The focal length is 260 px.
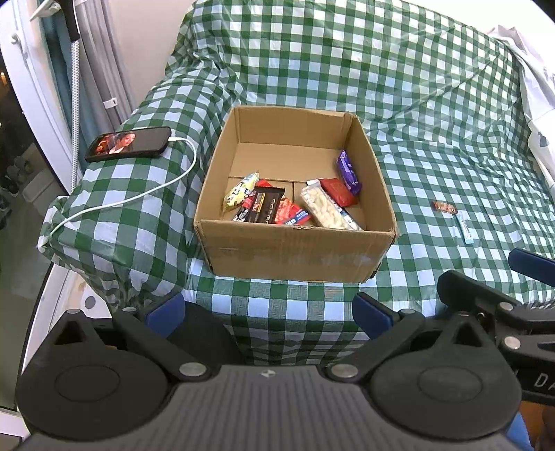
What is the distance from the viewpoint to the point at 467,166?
60.9cm

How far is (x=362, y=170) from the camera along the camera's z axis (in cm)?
47.4

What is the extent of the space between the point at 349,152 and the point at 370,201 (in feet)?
0.583

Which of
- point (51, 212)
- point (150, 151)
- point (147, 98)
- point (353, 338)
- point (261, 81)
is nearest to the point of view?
point (51, 212)

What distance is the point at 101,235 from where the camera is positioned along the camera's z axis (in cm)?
28.2

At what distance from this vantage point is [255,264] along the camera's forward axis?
38.7 centimetres

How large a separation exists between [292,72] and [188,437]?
0.807 m

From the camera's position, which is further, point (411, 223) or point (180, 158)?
point (411, 223)

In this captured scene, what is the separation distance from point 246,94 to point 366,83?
36.5 centimetres

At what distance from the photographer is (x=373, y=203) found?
41.5cm

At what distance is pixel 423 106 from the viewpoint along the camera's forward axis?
656 millimetres

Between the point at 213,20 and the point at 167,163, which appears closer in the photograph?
the point at 167,163

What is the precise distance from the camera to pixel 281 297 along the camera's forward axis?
0.405m

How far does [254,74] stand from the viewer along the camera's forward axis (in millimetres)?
662

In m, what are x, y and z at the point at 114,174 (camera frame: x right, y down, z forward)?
(-0.242, -0.089, 0.344)

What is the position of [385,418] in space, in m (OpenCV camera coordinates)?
(0.024, 0.039, 0.040)

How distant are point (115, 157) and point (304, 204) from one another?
1.155 ft
